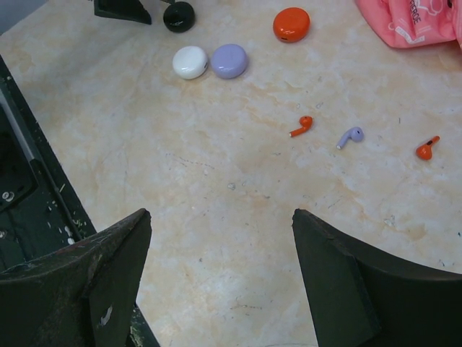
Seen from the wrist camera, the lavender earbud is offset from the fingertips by 5.7 inches to the right.
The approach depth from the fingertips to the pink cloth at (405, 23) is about 10.5 inches.
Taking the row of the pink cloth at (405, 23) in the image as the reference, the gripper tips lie below it.
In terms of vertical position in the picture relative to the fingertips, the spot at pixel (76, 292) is further down.
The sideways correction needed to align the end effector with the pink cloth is 8.2 inches to the right.
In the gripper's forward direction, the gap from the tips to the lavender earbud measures 6.2 inches.
